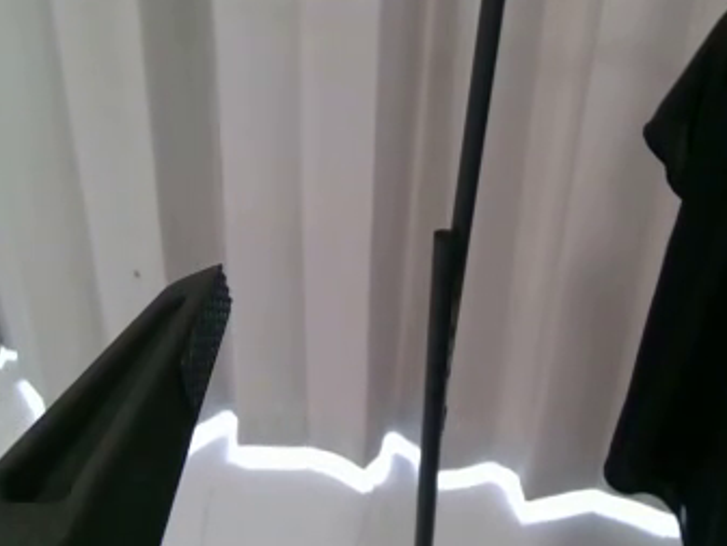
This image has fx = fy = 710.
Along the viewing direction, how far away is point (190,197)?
about 135.6 centimetres
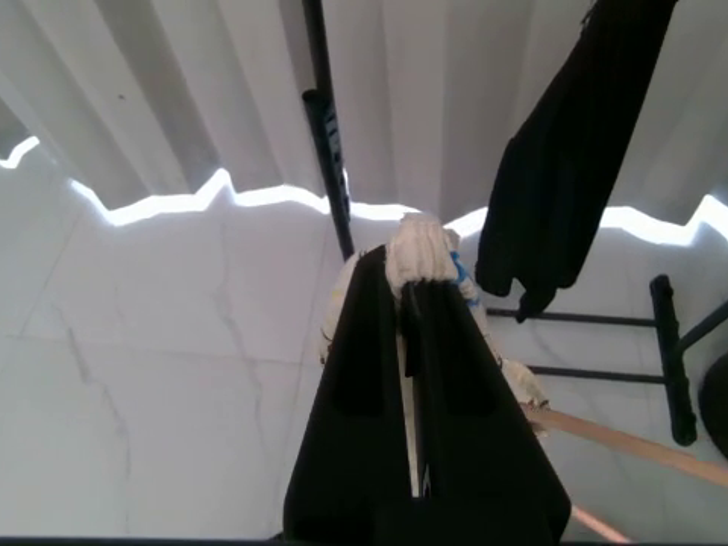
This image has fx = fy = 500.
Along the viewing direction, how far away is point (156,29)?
about 114.9 centimetres
